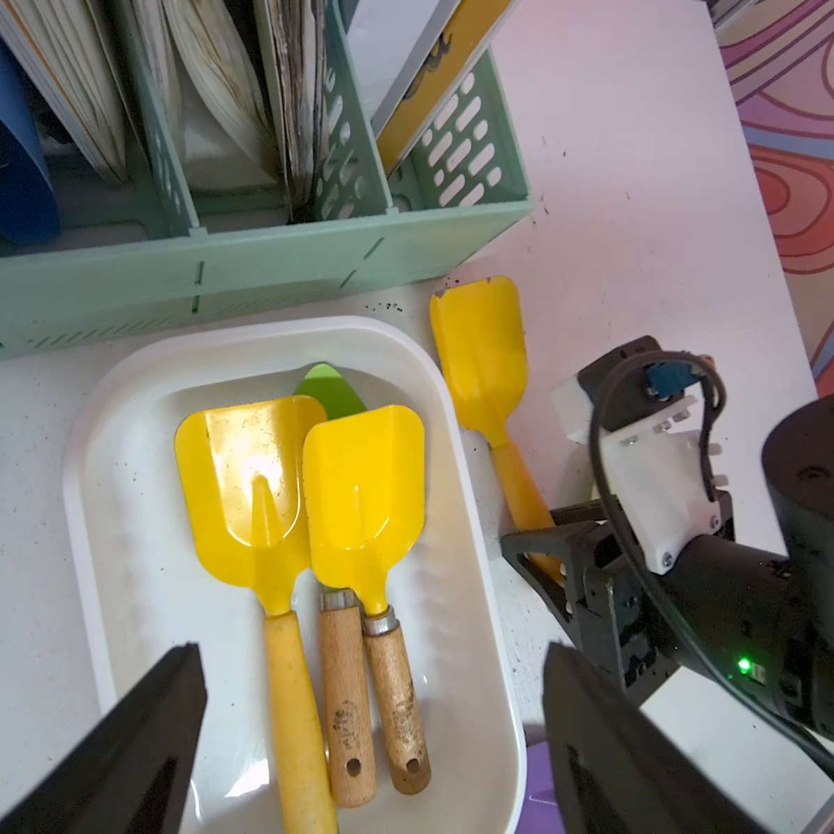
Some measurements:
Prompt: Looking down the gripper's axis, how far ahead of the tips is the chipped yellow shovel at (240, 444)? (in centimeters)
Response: 13.3

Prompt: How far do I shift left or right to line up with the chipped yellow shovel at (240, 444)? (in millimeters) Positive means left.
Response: 63

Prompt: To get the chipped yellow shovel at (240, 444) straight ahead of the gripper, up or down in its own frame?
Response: down

